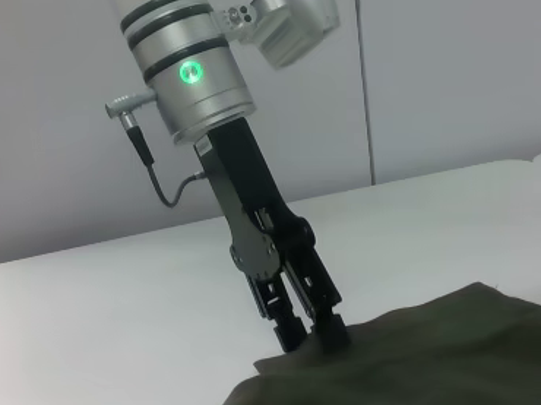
> Say which is more distant from the camera: the spot at pixel column 474, row 275 or the spot at pixel column 531, row 25.
The spot at pixel column 531, row 25.
> How much distance separates the camera from the spot at pixel column 385, row 82? Round it.
91 cm.
> Camera distance of the spot at pixel column 429, row 56? Round it.
91 cm.
